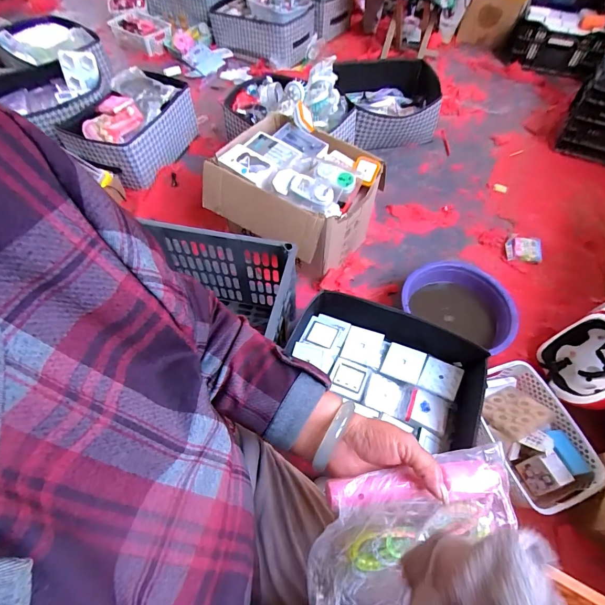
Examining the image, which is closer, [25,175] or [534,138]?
[25,175]

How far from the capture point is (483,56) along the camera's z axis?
6.605 ft

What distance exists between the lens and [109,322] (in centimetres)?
18.9

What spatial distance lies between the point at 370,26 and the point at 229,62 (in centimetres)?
81.7

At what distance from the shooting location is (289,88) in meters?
1.21

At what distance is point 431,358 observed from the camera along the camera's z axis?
0.82 m

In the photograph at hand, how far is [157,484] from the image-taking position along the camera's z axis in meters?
0.19

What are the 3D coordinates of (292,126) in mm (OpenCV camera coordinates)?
(-28, -482, 1030)

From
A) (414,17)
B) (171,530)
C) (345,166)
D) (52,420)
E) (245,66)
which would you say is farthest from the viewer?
(414,17)

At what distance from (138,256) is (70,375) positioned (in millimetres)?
71

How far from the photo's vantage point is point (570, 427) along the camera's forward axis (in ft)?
2.47

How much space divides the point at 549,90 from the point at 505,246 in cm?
117.6

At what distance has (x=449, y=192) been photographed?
130.9cm

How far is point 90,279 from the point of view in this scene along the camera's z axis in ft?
0.58

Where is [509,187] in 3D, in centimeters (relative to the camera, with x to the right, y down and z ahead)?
(78.4, -42.2, 135.8)

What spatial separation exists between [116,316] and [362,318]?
2.303 feet

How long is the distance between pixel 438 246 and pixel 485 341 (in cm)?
34.6

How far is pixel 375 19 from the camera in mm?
2141

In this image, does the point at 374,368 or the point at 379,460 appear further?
the point at 374,368

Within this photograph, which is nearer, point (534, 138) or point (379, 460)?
point (379, 460)

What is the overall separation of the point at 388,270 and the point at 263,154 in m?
0.50

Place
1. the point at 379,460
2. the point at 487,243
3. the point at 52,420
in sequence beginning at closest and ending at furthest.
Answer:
the point at 52,420
the point at 379,460
the point at 487,243

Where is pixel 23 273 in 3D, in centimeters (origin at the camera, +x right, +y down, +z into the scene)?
(-12.5, -1.2, 15.9)
